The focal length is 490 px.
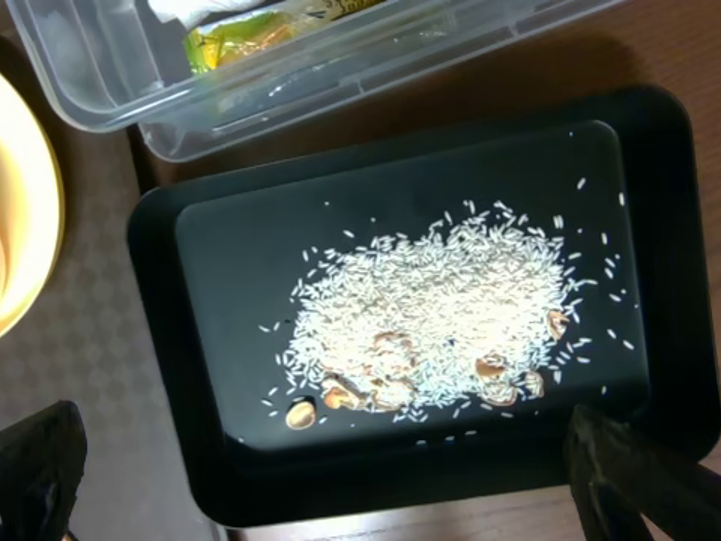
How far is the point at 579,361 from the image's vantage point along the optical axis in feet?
0.928

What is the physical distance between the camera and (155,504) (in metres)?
0.295

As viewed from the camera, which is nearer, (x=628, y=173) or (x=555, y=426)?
(x=628, y=173)

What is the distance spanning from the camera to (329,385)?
0.282 m

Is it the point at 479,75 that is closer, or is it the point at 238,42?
the point at 238,42

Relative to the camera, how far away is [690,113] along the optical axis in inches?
10.51

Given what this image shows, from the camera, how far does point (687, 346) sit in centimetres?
26.1

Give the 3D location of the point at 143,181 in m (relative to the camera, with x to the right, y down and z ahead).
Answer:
(-0.124, -0.051, 0.268)

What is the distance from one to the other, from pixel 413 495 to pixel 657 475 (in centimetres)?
21.9

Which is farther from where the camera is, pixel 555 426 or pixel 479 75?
pixel 555 426

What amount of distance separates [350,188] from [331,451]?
0.156 meters

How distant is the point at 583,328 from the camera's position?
11.02 inches

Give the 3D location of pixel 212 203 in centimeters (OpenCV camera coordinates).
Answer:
(-8.4, -3.8, 26.9)

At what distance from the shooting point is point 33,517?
0.079 m

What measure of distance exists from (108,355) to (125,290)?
0.042 metres

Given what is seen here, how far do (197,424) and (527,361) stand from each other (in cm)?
19.0

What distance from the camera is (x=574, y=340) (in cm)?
28.1

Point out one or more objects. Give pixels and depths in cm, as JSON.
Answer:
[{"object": "black tray", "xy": [655, 166], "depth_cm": 25.1}]
